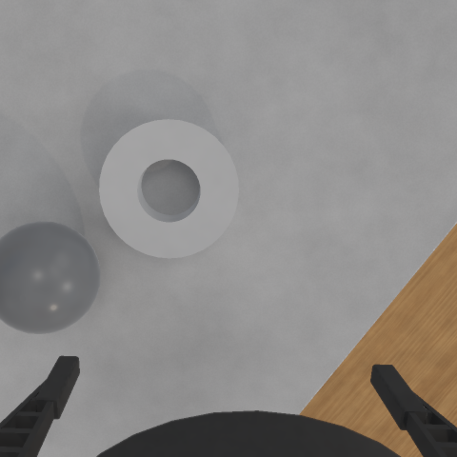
Operator: How much farther forward along the approach axis is the ball than the fingertips, in cm? Use a full sentence.
Robot: To be level with the ball, the gripper must still advance 5.0 cm.
Operator: if the hand moves 4.4 cm straight ahead, does it still fall short of the roll of tape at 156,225
Robot: Yes
Operator: Follow the gripper's pointing line: does it get within 5 cm of the ball?
Robot: No
Operator: In which direction and by how much should the end effector translate sideways to align with the roll of tape, in cm? Use a full sentence.
Robot: In the left-right direction, the roll of tape is displaced from the claw by 3.0 cm to the left.
Operator: Estimate the straight-line distance from the gripper tips to the point at 443,117. In cm, please. Use a full sentence.
Robot: The distance from the fingertips to the point at 443,117 is 18.0 cm.
Operator: What's the sideways correction so the jaws line up with the point at 139,130, in cm? Use a full sentence.
Robot: For the fingers to line up with the point at 139,130, the hand should shift 3.8 cm to the left.
